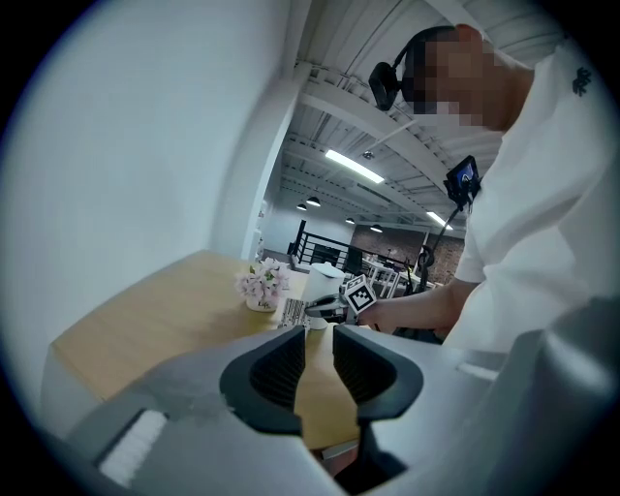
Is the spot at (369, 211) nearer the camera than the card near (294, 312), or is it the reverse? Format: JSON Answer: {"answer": "card near (294, 312)"}
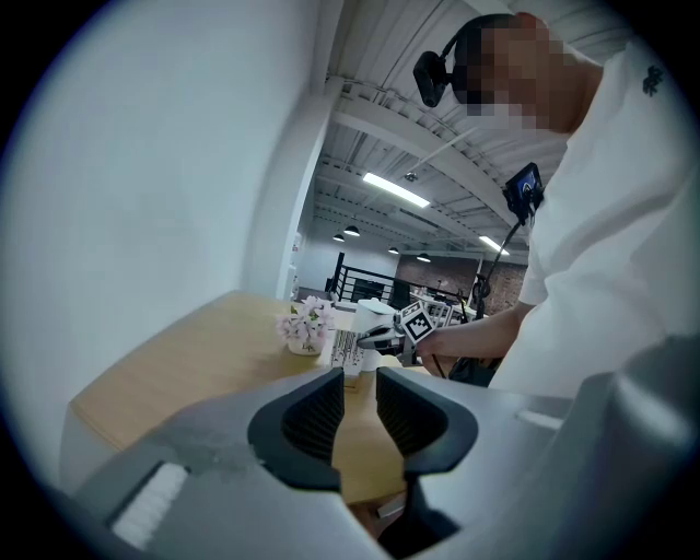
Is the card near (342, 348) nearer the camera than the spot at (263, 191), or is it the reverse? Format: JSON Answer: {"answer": "card near (342, 348)"}
